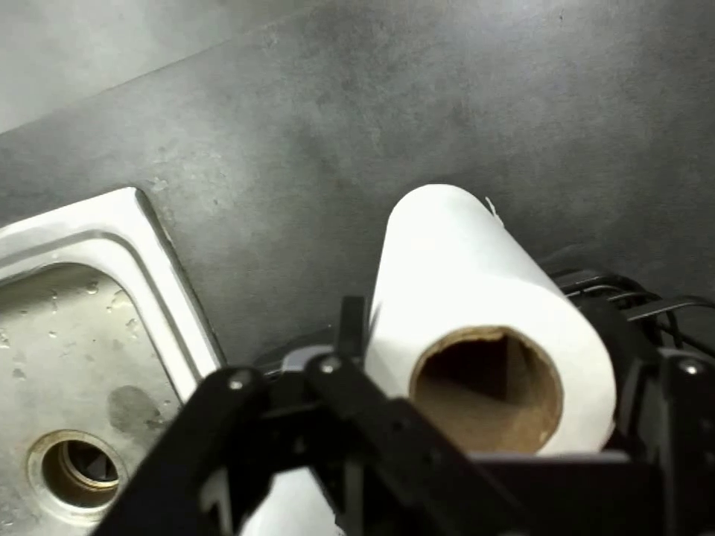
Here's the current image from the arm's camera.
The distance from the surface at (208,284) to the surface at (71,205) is 106 millimetres.
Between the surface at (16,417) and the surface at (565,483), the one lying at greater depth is the surface at (16,417).
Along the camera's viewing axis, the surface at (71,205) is 380 millimetres out.
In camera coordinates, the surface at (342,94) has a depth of 345 millimetres.
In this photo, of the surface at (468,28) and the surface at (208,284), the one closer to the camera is the surface at (468,28).
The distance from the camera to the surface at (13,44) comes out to 1243 millimetres.
